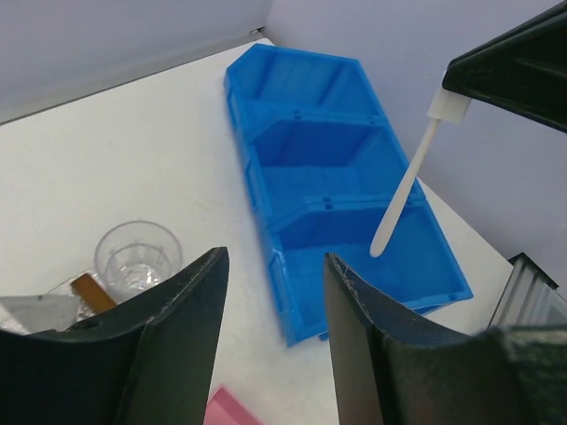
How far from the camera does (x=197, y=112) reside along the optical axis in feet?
2.04

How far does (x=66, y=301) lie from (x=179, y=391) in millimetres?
210

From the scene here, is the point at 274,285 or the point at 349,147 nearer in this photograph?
the point at 274,285

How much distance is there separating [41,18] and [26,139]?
155 millimetres

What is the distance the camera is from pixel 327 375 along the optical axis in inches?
18.48

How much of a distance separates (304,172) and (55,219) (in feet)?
1.23

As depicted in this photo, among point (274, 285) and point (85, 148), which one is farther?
point (85, 148)

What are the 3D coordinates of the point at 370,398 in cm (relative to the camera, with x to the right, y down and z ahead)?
(1.5, 3.3, 6.4)

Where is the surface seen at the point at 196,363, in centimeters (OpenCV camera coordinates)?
(-2.5, 4.3, 10.4)

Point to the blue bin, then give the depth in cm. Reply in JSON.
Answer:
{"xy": [344, 175], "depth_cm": 66.2}

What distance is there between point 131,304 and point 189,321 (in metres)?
0.02

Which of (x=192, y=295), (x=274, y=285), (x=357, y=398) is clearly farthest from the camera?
(x=274, y=285)

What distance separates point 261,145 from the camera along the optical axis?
1.837 ft

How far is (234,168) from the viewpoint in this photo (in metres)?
0.59

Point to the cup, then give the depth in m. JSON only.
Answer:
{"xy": [137, 257], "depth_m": 0.433}

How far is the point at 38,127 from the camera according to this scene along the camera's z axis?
505 mm

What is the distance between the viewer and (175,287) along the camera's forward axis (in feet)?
0.33

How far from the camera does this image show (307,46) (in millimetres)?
797

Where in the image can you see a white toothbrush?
(405, 189)

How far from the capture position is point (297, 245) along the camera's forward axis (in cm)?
53.4
